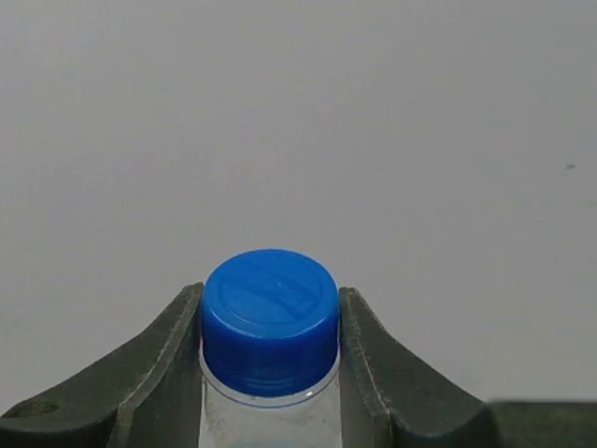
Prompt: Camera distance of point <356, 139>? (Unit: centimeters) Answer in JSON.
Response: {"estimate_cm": 40.7}

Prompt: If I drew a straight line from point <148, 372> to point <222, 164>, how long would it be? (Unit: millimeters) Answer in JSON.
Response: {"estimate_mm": 348}

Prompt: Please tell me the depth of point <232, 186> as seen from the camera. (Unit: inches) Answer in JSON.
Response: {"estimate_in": 17.0}

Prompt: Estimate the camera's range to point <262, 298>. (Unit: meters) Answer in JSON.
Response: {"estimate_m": 0.130}

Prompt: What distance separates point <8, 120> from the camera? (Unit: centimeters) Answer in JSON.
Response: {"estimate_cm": 44.4}

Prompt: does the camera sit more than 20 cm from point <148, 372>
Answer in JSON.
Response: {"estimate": false}

